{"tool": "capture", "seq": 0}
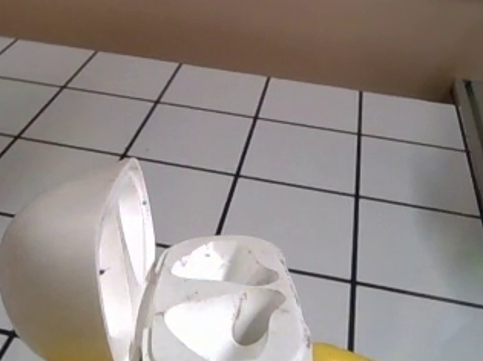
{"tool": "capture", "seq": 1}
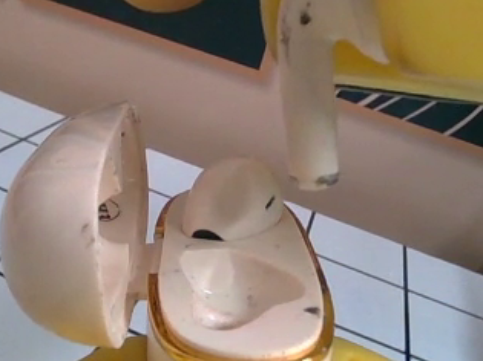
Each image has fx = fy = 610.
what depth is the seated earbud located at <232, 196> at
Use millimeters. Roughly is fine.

85

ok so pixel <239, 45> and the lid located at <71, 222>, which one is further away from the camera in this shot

pixel <239, 45>

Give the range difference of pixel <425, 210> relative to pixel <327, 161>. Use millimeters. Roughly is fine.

626

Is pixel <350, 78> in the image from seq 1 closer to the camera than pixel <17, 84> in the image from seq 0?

Yes

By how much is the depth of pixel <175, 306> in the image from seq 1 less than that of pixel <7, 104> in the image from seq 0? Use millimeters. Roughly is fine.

505

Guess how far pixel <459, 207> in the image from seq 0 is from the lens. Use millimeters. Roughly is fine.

502

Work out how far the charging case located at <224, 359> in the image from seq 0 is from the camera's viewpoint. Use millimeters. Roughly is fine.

69

